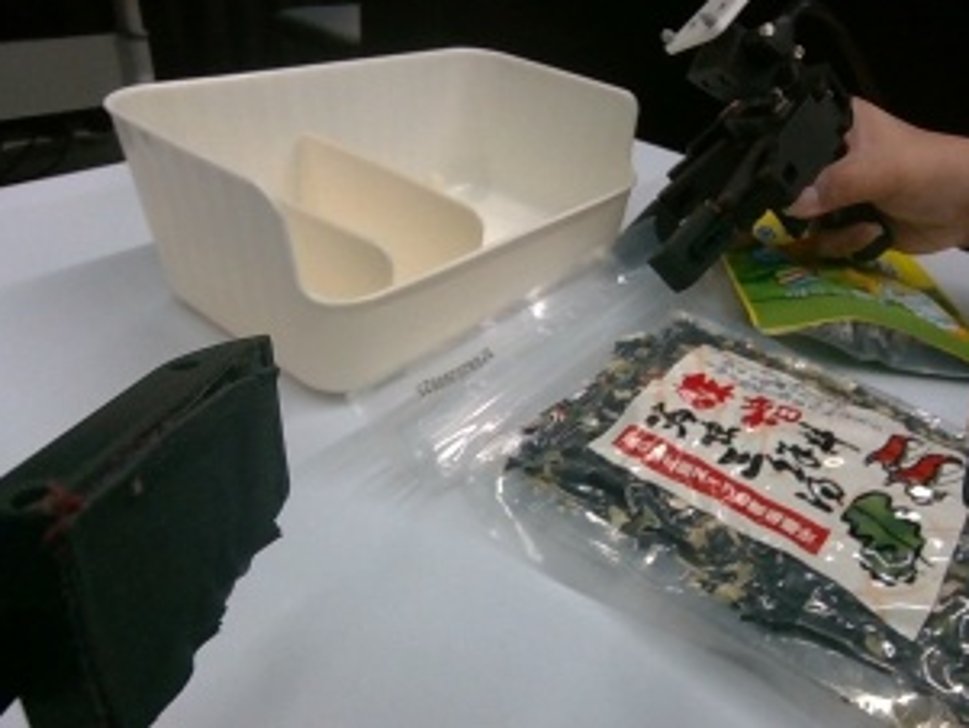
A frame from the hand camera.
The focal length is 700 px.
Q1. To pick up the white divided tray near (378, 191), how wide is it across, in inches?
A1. 9.0 inches

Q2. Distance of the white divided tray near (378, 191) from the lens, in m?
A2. 0.333 meters

